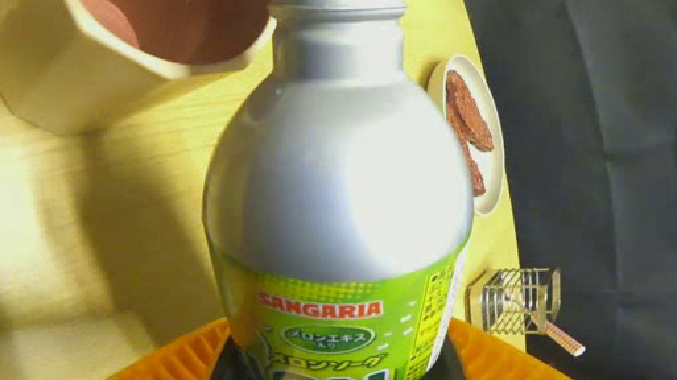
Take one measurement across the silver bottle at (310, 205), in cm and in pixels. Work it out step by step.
Actual size ≈ 5.9 cm
Edges: (206, 233), (465, 165)
Size in pixels = √((465 - 206)² + (233 - 165)²) = 268 px
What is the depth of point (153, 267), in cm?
20.3
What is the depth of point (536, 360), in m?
0.103
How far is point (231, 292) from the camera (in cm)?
9.5
